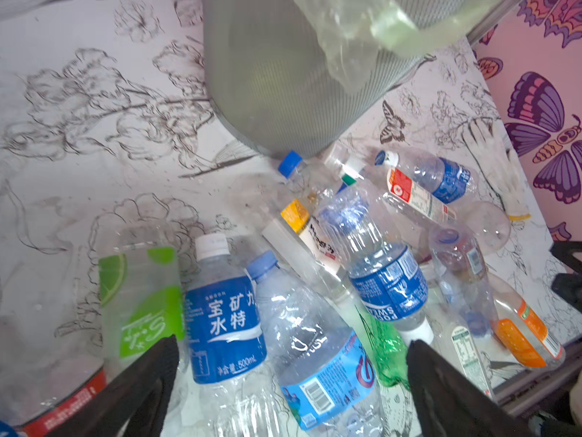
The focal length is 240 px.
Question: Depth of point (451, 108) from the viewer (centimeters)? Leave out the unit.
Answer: 52

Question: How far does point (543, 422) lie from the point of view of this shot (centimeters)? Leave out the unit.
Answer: 35

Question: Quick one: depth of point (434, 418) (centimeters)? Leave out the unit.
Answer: 8

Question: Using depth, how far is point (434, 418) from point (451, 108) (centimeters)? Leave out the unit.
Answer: 60

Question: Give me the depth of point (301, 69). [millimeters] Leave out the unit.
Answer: 204

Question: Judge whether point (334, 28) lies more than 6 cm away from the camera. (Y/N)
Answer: Y.

